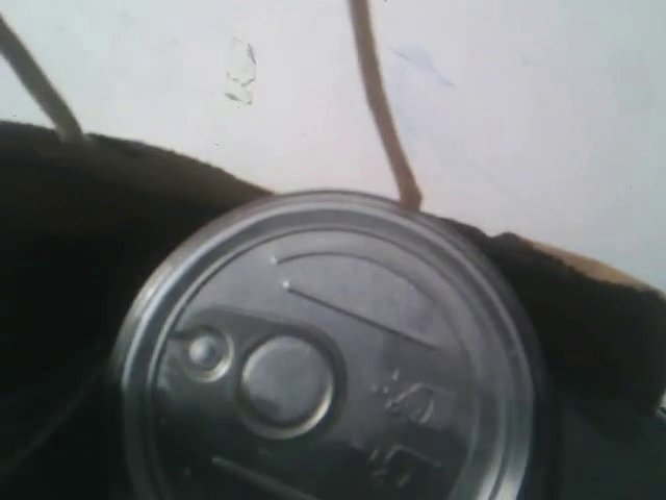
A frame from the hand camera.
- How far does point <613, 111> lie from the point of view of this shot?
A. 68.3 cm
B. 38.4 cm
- B. 38.4 cm
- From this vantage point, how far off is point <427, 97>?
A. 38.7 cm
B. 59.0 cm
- A. 38.7 cm
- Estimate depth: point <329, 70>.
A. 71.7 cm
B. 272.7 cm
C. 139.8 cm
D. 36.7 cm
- D. 36.7 cm
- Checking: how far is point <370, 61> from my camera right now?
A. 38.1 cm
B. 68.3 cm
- A. 38.1 cm
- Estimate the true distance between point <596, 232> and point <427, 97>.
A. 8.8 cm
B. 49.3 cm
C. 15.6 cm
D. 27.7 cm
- C. 15.6 cm
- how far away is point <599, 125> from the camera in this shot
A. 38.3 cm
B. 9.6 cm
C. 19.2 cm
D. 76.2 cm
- A. 38.3 cm
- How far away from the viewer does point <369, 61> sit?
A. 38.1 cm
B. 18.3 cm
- A. 38.1 cm
